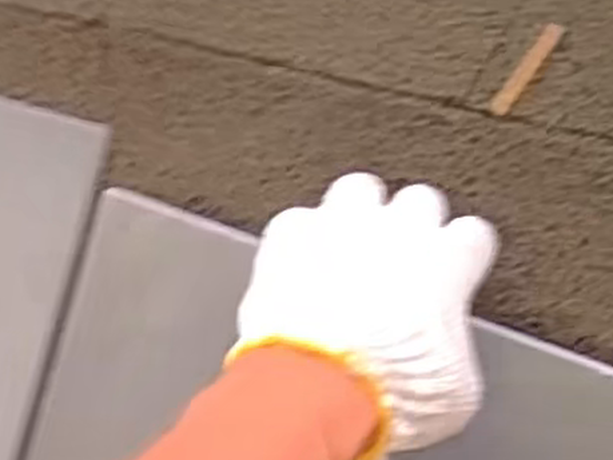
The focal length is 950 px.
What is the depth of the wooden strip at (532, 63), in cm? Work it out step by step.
Edge pixels: (560, 24), (494, 114)
Real size ≈ 5.3 cm
Apparent size = √((560 − 494)² + (114 − 24)²) = 112 px
Depth = focal length × real size / apparent size = 950 × 5.3 / 112 = 45.0 cm
